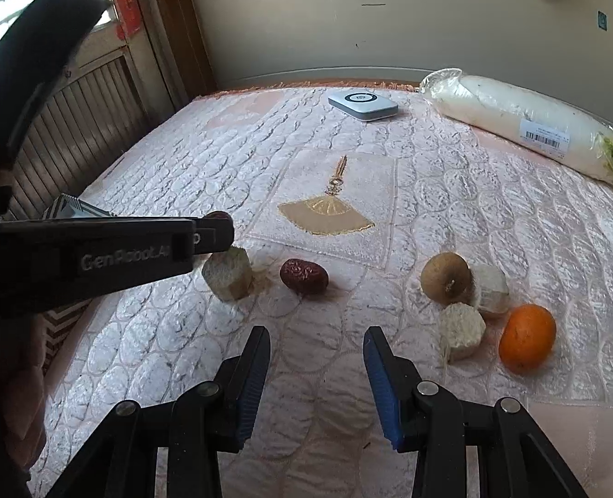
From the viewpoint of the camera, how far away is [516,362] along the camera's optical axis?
9.7 centimetres

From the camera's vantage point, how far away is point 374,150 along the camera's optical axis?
261 mm

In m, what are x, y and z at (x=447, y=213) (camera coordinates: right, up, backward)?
(0.105, 0.027, -0.191)

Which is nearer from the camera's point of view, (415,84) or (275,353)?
(275,353)

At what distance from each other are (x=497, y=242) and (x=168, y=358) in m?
0.229

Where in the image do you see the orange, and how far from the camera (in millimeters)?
(527, 337), 94 millimeters

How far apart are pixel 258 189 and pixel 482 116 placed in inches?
10.08

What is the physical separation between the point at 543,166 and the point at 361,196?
0.702ft

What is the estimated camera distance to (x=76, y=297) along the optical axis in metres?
0.049

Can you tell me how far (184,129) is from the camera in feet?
1.351

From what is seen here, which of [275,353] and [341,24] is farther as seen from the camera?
[341,24]

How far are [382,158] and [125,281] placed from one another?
0.788 ft

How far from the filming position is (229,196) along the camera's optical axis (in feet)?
0.810

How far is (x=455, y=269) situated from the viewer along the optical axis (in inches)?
5.17

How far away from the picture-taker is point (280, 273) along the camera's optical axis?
166 millimetres

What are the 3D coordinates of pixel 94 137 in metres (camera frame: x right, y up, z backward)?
(-0.455, 0.248, -0.449)

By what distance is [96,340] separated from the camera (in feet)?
0.528
